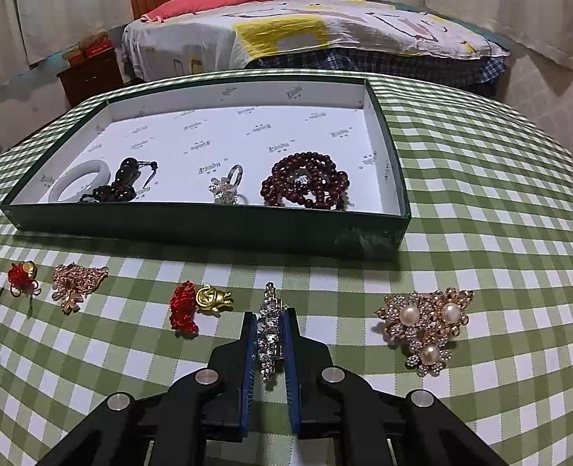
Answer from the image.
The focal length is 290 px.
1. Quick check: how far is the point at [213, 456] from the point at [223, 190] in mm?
154 millimetres
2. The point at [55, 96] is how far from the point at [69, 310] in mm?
2594 millimetres
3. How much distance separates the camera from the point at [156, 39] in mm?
903 millimetres
